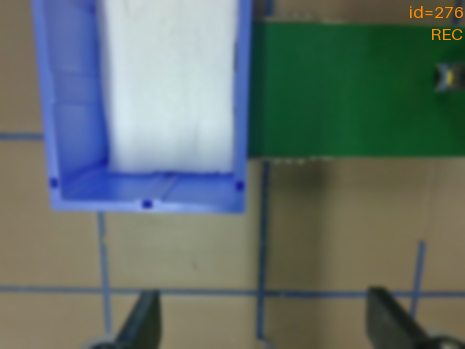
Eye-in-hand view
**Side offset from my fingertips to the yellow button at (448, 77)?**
Right by 22.5 centimetres

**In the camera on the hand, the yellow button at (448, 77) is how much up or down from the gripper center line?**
Up by 14.2 centimetres

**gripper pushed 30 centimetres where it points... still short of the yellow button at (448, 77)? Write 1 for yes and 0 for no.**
0

